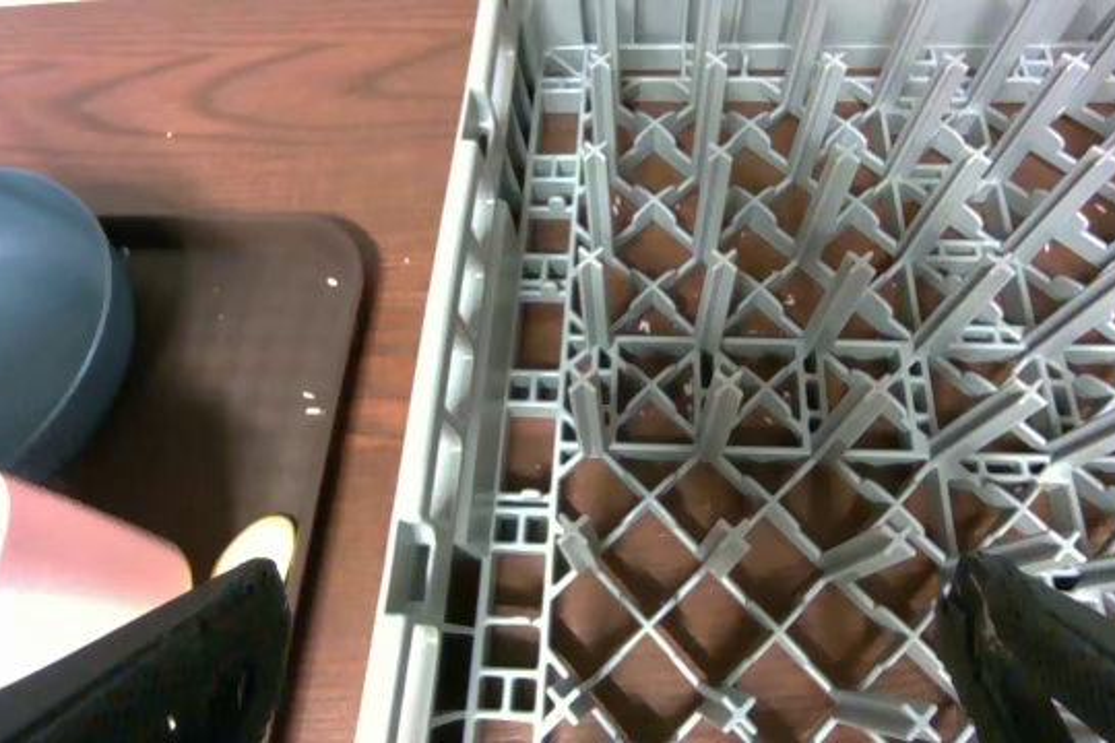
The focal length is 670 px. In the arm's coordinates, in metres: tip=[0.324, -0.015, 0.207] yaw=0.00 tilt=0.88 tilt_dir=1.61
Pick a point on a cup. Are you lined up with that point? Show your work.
Cup: pixel (52, 568)
Going straight down, the gripper lands at: (631, 664)
Offset right in the picture ≈ -0.199 m
Offset up in the picture ≈ 0.027 m
Picture right, in the arm's axes = (cos(yaw), sin(yaw)) = (cos(0.00), sin(0.00)) = (1.000, 0.000)
Picture up, in the arm's axes = (-sin(yaw), cos(yaw)) = (0.000, 1.000)
Move = offset right × picture right + offset up × picture up = -0.199 × (1.000, 0.000) + 0.027 × (0.000, 1.000) = (-0.199, 0.027) m
New position = tip + move = (0.324, -0.015) + (-0.199, 0.027) = (0.125, 0.012) m
Length of the move = √((-0.199)² + 0.027²) = 0.201 m
Lined up (within 0.02 m)? 0.201 ≥ 0.02, so no
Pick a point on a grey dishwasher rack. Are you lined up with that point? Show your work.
Grey dishwasher rack: pixel (777, 310)
Going straight down, the gripper lands at: (631, 664)
Offset right in the picture ≈ 0.074 m
Offset up in the picture ≈ 0.159 m
Picture right, in the arm's axes = (cos(yaw), sin(yaw)) = (cos(0.00), sin(0.00)) = (1.000, 0.000)
Picture up, in the arm's axes = (-sin(yaw), cos(yaw)) = (0.000, 1.000)
Move = offset right × picture right + offset up × picture up = 0.074 × (1.000, 0.000) + 0.159 × (0.000, 1.000) = (0.074, 0.159) m
New position = tip + move = (0.324, -0.015) + (0.074, 0.159) = (0.398, 0.144) m
Length of the move = √(0.074² + 0.159²) = 0.175 m
Lined up (within 0.02 m)? 0.175 ≥ 0.02, so no
